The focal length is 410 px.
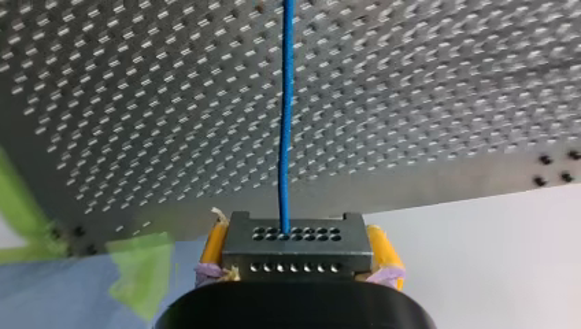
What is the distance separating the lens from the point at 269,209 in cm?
45.2

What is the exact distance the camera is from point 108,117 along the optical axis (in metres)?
0.37

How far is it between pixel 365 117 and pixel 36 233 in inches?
14.78

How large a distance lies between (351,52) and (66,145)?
0.899 ft

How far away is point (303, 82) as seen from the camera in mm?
361

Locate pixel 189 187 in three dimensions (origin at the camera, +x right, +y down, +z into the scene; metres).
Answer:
(-0.107, 0.011, 0.430)

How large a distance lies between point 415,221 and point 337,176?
281 mm

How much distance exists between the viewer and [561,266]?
0.73m

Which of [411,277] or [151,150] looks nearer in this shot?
[151,150]

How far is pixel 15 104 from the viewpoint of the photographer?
358 mm

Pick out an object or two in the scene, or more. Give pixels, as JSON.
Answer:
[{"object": "dark grey connector", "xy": [295, 237]}, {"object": "blue cable", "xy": [285, 103]}]

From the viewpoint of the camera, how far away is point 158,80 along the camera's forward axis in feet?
1.16

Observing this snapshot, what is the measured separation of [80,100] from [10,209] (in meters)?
0.16

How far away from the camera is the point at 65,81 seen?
352 mm

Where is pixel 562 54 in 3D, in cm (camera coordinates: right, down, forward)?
(23.5, -10.6, 35.9)

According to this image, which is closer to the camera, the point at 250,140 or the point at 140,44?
the point at 140,44

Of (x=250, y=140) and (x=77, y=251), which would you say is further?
(x=77, y=251)

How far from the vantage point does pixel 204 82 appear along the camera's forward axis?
1.167 feet
